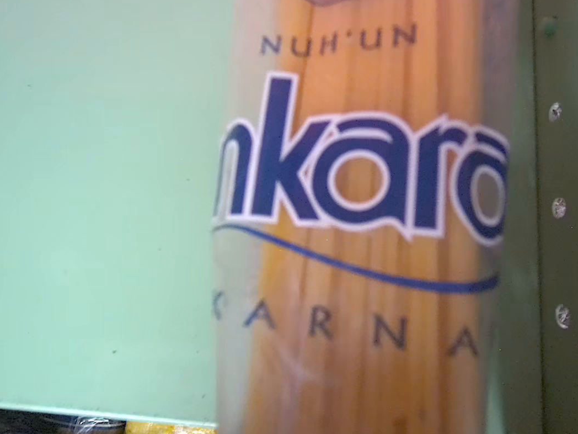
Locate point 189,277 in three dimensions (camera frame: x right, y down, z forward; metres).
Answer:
(-0.031, 0.018, 0.128)

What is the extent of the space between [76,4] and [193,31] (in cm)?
4.2

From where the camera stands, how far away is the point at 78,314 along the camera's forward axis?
130mm

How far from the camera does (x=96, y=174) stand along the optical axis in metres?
0.14

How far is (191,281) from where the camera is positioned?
12.8 centimetres

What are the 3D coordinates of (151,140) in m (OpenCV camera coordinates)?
(-0.046, -0.025, 0.135)

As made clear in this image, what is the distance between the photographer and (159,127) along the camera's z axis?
13.5 centimetres

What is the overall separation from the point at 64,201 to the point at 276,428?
11.1 centimetres

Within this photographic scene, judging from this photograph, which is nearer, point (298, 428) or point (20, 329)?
point (298, 428)

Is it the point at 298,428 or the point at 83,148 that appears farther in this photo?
the point at 83,148

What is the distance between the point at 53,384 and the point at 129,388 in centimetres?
2.3

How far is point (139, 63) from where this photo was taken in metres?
0.14

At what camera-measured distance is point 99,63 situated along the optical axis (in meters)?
0.14

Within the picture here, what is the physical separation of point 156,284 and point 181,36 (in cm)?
8.3

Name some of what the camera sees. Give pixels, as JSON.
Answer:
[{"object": "Ankara pack", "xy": [367, 188]}]

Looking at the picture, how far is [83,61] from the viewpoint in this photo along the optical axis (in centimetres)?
14.0

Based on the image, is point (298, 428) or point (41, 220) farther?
point (41, 220)

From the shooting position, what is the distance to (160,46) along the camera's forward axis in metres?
0.14
